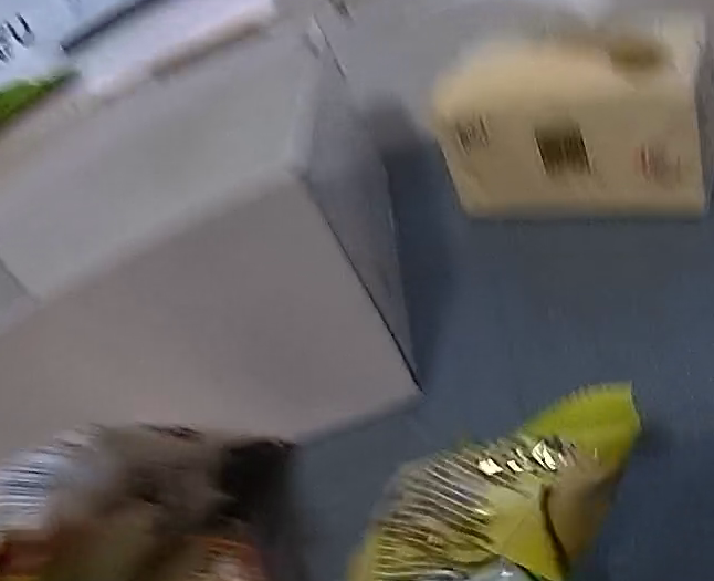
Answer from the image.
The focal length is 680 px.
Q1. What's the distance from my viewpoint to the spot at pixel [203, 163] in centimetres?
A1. roughly 41.8 cm

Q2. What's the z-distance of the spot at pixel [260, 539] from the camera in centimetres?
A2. roughly 26.0 cm

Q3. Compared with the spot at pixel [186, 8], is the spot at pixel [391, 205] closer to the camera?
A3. yes

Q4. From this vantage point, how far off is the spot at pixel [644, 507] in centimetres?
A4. roughly 19.9 cm

